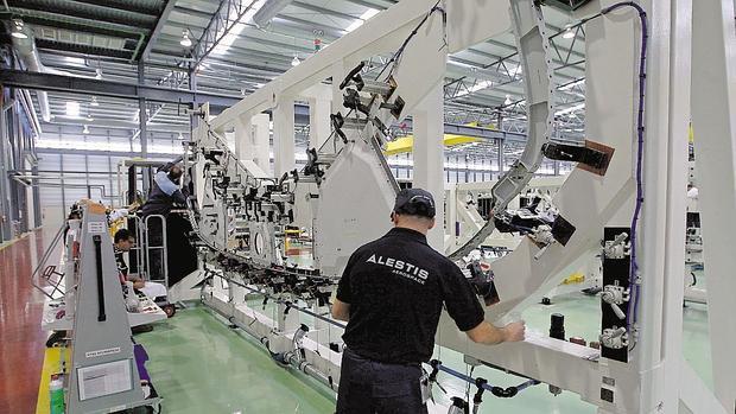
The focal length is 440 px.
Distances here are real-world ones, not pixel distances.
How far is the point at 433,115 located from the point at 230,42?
29.9 ft

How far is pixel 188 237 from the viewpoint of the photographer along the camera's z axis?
6.45 metres

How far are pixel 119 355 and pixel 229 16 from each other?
755 cm

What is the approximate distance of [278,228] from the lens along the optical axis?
400 cm

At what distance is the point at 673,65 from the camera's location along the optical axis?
1.37 m

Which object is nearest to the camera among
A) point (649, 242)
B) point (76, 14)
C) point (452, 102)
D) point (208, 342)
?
point (649, 242)

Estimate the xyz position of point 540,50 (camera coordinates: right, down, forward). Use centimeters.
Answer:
(63, -57, 159)

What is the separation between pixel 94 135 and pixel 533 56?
85.3ft

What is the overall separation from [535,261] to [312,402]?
2.43 metres

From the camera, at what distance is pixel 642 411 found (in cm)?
138

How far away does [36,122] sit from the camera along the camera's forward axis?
1852 cm

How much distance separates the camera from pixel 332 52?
3.21 meters

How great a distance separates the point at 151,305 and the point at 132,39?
811 centimetres

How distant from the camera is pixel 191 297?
6.86m

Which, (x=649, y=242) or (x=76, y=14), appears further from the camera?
(x=76, y=14)

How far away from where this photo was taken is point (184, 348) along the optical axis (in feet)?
15.8

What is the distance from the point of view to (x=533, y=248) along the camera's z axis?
68.5 inches

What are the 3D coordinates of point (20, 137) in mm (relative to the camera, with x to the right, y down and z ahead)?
(-13062, -2635, 16500)

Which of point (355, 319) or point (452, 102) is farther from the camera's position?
point (452, 102)

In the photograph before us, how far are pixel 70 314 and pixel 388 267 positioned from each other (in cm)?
282

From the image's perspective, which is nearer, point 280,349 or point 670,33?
point 670,33

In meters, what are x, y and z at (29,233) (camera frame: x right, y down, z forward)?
(-14.65, 1.13, 18.95)

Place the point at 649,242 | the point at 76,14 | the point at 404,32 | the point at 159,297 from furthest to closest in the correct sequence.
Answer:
1. the point at 76,14
2. the point at 159,297
3. the point at 404,32
4. the point at 649,242
